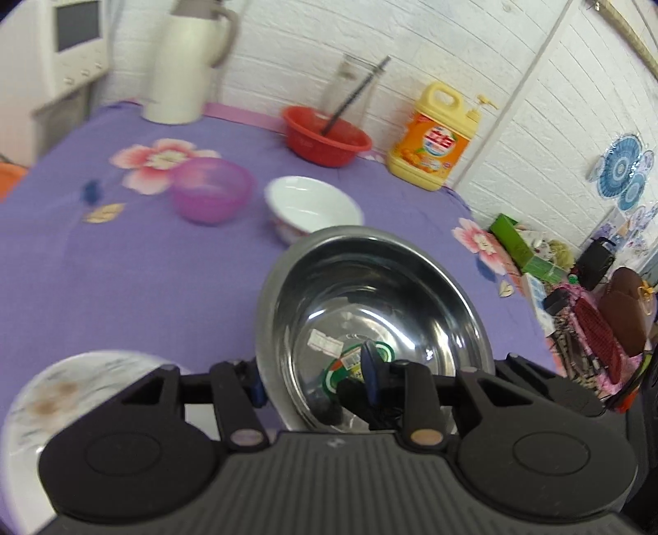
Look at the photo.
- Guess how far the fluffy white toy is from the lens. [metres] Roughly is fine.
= no fluffy white toy in view
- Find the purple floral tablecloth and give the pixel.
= 123,288
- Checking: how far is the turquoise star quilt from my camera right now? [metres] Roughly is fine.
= not visible
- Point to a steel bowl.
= 394,296
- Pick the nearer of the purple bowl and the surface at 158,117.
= purple bowl
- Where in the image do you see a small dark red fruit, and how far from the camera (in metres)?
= not in frame
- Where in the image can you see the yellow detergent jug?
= 435,144
